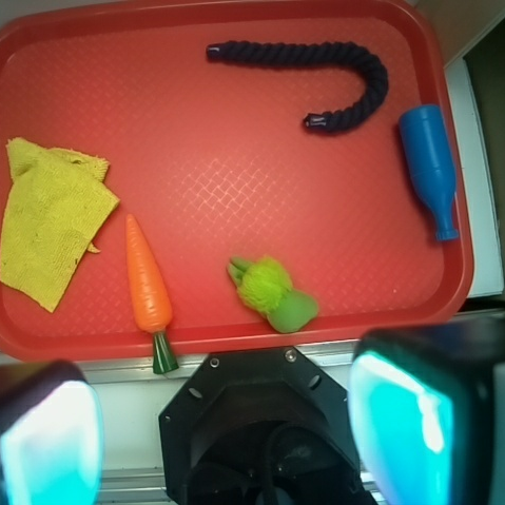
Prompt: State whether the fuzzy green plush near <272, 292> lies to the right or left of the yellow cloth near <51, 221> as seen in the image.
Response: right

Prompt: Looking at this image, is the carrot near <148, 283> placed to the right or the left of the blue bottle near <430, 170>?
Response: left

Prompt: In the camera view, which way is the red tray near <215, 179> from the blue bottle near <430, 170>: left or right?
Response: left

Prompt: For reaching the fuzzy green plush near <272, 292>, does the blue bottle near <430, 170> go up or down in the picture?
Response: down

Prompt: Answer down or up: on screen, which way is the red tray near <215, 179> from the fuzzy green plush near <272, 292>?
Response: up

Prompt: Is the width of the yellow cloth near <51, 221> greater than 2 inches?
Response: yes

